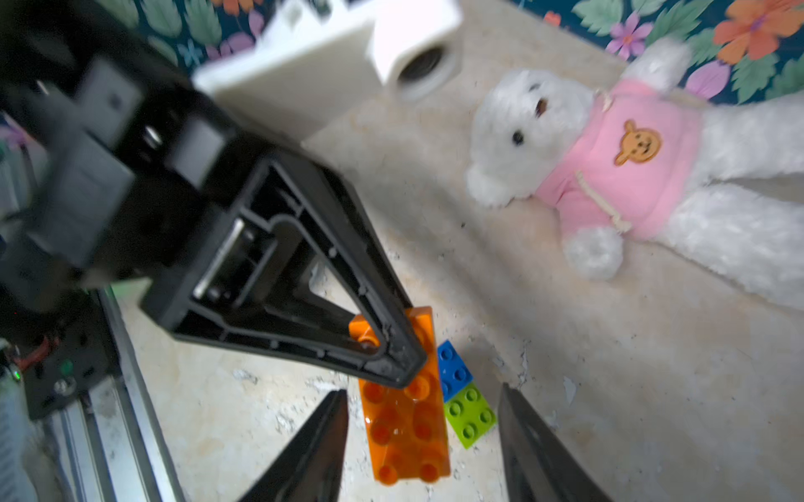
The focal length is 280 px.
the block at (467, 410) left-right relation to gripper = right
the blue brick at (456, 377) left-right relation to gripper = right
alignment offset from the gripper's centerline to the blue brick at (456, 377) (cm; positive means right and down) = (2.9, 7.9)
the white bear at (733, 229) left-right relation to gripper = right
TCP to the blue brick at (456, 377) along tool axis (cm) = 7.6
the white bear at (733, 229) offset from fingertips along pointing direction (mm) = 137
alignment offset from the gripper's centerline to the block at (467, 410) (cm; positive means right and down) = (3.8, 10.1)
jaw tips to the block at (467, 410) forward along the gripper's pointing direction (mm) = 69
